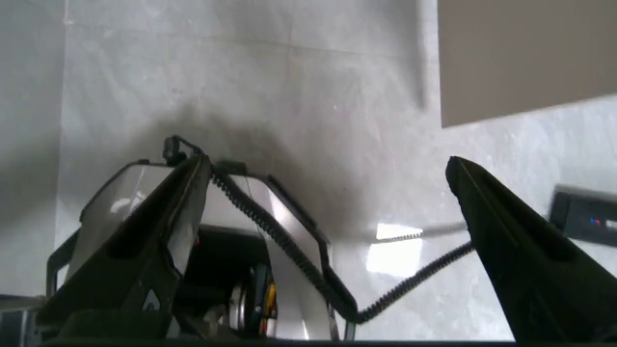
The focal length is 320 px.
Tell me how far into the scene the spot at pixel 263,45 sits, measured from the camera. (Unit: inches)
Close to 28.4 inches.
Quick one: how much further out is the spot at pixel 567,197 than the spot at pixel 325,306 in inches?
It's 4.1 inches farther away.
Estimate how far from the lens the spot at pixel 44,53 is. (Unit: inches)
Around 28.9 inches.
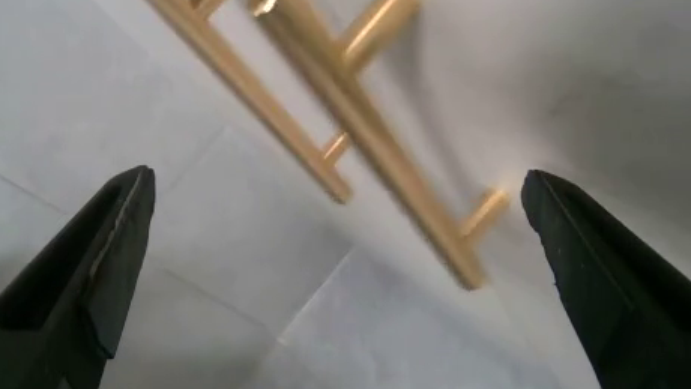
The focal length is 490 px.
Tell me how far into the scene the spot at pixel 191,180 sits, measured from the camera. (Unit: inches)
Close to 25.9 inches.
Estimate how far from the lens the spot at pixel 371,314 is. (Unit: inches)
Around 32.9 inches.
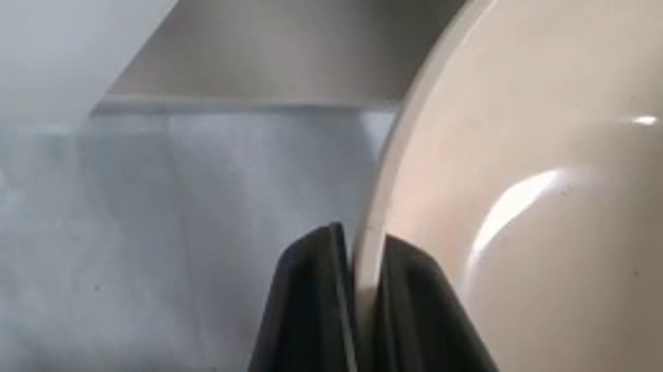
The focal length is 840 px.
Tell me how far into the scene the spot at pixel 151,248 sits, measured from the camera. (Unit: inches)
Close to 31.4 inches.
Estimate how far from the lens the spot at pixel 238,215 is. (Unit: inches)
Around 33.7 inches.
